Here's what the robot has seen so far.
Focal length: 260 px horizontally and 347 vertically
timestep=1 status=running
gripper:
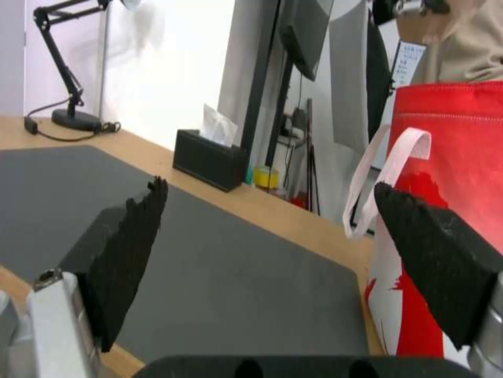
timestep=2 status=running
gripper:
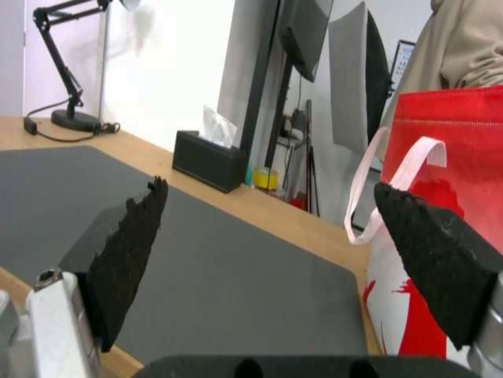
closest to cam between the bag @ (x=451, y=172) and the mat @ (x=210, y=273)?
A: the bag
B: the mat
A: the bag
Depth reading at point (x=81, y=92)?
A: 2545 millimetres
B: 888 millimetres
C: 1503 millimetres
B: 888 millimetres
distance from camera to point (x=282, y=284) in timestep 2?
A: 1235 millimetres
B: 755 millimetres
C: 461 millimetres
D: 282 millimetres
C: 461 millimetres
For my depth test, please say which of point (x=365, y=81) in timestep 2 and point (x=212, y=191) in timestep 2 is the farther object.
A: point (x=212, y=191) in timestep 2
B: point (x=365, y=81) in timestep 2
B: point (x=365, y=81) in timestep 2
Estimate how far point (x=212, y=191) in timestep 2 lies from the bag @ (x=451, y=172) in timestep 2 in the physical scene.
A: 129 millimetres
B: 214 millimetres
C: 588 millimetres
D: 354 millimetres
C: 588 millimetres
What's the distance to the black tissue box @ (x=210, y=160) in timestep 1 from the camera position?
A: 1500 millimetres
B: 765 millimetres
B: 765 millimetres
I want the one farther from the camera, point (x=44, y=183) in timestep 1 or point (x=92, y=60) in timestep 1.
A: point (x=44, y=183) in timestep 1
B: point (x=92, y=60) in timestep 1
B: point (x=92, y=60) in timestep 1
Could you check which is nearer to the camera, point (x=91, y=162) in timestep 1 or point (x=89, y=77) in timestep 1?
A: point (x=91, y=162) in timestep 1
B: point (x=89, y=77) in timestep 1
A: point (x=91, y=162) in timestep 1
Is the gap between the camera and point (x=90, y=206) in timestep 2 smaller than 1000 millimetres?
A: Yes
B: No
A: Yes
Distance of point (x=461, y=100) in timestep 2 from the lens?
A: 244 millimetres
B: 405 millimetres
A: 244 millimetres
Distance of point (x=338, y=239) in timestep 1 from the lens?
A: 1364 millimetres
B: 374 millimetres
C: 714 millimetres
C: 714 millimetres
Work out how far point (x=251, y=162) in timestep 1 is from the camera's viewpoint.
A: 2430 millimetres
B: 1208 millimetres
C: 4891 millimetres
B: 1208 millimetres
